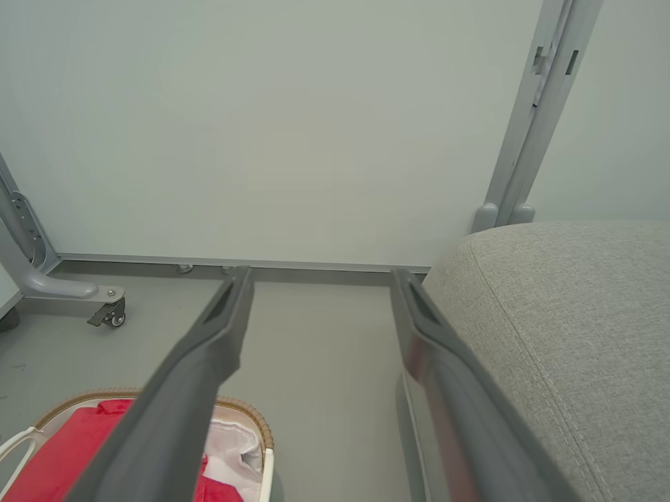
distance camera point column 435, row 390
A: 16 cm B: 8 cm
B
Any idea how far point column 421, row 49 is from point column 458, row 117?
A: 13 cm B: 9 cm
A
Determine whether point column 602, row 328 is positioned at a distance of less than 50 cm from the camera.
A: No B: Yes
B
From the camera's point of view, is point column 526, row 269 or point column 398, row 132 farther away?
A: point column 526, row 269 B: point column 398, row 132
B
